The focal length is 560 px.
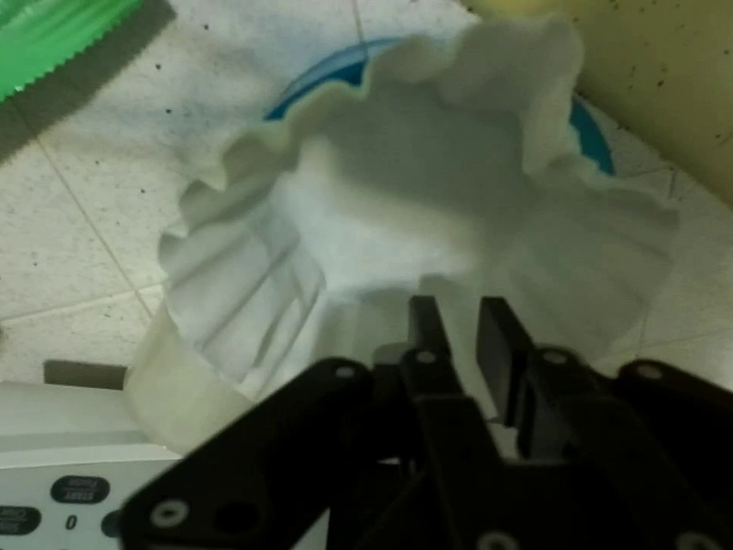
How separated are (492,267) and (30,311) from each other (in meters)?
0.182

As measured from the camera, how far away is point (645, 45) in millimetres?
178

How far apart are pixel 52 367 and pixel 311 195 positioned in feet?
0.521

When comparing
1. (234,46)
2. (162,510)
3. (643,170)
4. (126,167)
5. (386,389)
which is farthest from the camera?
(643,170)

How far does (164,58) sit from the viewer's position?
0.546 feet

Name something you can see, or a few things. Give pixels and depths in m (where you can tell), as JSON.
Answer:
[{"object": "blue bowl", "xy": [592, 140]}, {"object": "white pleated cupcake liner", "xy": [397, 191], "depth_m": 0.174}]

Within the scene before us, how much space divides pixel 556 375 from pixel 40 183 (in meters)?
0.173

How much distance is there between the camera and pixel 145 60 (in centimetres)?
16.6

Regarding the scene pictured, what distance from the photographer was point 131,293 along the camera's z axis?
0.738 ft

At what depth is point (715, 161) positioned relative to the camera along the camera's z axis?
0.212 meters

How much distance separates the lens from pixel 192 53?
16.7 cm

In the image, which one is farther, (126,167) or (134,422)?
(134,422)

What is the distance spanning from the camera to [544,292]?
0.178 m

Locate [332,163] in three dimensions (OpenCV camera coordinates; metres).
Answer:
(-0.010, -0.033, 0.165)

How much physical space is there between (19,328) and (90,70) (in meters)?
0.121

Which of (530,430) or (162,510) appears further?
(530,430)

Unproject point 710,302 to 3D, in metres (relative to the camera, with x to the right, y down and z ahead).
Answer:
(0.164, 0.013, 0.271)

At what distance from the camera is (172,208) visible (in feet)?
0.661
